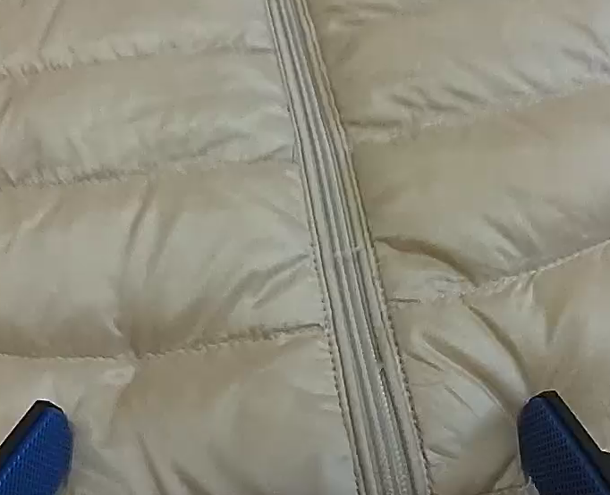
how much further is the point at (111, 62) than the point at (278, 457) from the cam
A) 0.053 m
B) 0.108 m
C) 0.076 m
A
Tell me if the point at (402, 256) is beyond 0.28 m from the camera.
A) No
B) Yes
A
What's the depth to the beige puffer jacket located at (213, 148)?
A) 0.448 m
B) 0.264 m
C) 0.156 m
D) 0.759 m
C
